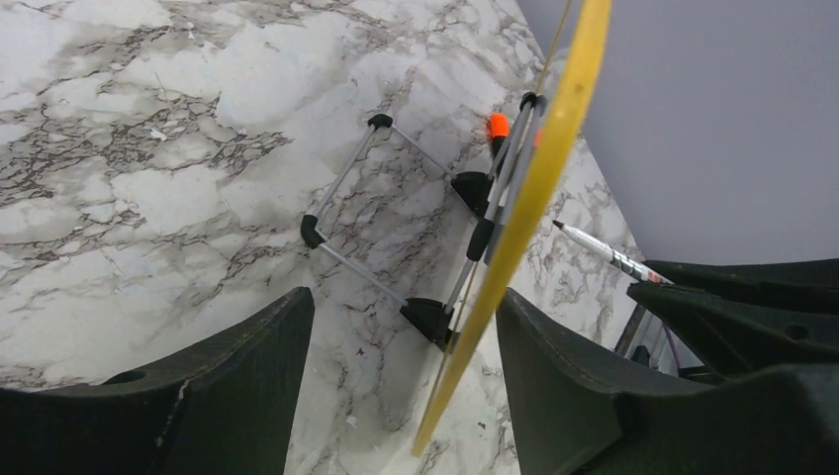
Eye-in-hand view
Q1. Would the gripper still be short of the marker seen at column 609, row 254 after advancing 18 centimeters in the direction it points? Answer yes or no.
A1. no

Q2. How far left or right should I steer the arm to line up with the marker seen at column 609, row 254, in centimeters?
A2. 12 centimeters right

